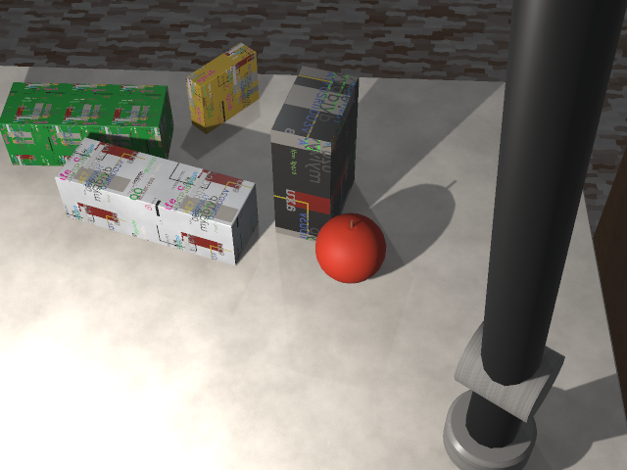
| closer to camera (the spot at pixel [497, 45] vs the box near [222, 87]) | the box near [222, 87] |
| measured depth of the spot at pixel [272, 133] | 0.916 metres |
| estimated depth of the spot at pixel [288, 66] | 2.357 metres |
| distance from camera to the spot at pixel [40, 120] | 1.055 metres |
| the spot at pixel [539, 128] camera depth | 0.446 metres |
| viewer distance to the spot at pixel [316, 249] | 0.967 metres |
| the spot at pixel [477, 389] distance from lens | 0.760 metres |
